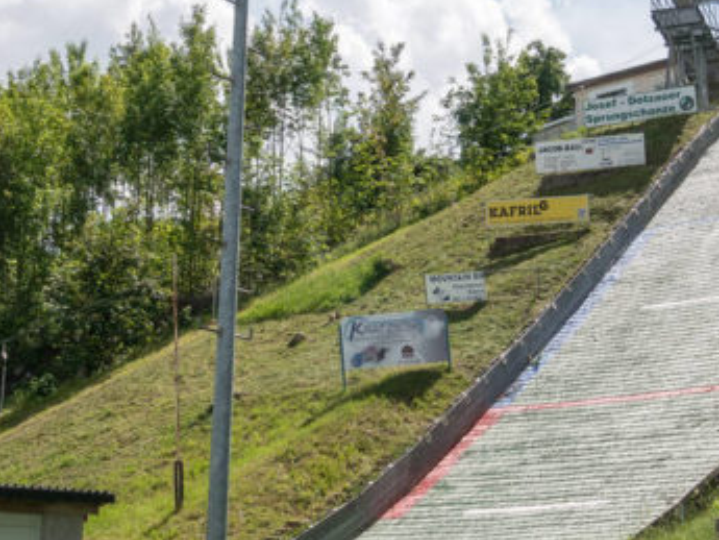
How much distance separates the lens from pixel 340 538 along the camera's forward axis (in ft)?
73.8

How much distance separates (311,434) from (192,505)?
315cm

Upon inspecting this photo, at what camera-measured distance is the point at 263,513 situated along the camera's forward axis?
77.4 feet

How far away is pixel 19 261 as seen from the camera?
54.4m

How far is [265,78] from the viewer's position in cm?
6407

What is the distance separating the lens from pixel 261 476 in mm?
25261

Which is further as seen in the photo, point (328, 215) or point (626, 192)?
point (328, 215)

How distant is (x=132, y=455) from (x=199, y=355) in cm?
1045

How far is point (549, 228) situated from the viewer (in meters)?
40.1

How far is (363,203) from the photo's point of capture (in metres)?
68.4

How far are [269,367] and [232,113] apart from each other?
24.1 metres

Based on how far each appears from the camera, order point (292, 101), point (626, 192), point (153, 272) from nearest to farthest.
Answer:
point (626, 192) < point (153, 272) < point (292, 101)

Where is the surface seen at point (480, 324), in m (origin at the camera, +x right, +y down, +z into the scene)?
(3.24, 1.44, 32.75)

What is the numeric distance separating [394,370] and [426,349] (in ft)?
3.72

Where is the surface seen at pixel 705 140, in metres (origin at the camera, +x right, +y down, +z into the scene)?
(12.91, -4.81, 44.81)

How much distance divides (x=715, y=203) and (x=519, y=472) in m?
17.7

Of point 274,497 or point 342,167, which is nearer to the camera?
point 274,497

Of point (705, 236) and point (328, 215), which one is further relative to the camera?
point (328, 215)

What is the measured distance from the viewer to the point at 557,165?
148 feet

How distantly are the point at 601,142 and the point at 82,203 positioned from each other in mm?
26173

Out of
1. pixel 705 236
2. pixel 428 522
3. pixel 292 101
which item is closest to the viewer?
pixel 428 522

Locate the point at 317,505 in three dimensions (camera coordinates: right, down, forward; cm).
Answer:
(-77, 447, 2370)

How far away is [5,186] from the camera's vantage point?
54.1 m
